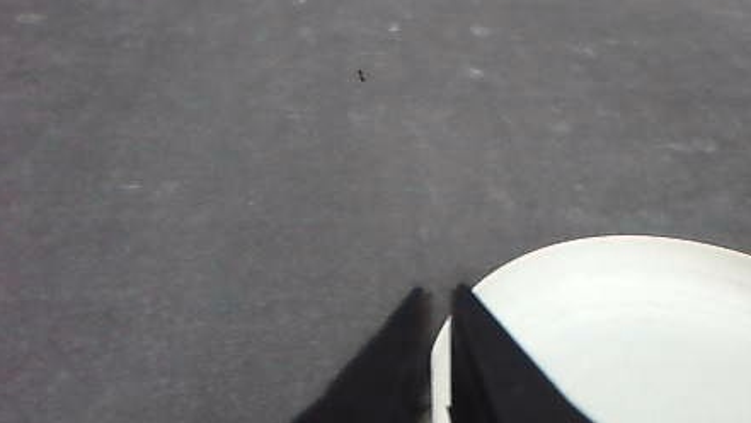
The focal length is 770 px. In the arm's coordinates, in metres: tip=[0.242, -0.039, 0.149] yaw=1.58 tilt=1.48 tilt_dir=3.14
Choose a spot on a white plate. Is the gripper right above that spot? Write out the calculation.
White plate: at (702, 398)
Where the gripper would land: below the image
Error right in the image ≈ 0.109 m
Error up in the image ≈ 0.119 m
Image right, in the arm's axes = (cos(yaw), sin(yaw)) = (cos(1.58), sin(1.58)) = (-0.009, 1.000)
Image up, in the arm's axes = (-sin(yaw), cos(yaw)) = (-1.000, -0.009)
Move = error right * image right + error up * image up = 0.109 * (-0.009, 1.000) + 0.119 * (-1.000, -0.009) = (-0.120, 0.108) m
Target = tip + move = (0.242, -0.039) + (-0.120, 0.108) = (0.122, 0.069) m
Distance to move = sqrt((-0.120)^2 + 0.108^2) = 0.161 m
Lined up (within 0.02 m)? 0.161 >= 0.02, so no
